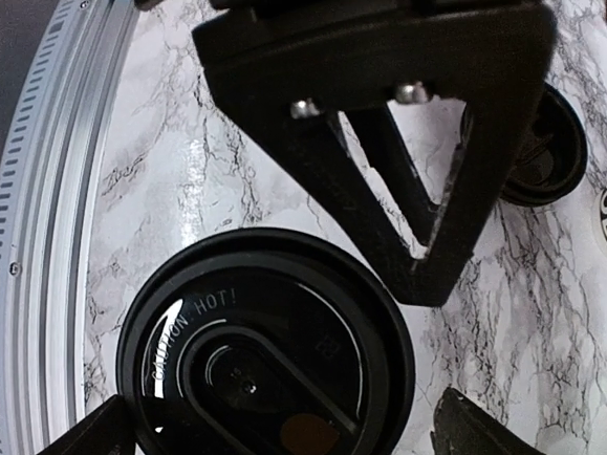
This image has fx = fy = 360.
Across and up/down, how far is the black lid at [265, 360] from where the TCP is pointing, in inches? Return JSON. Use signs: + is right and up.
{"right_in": -0.2, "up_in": 0.9}
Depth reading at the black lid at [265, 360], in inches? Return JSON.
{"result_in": 3.4}
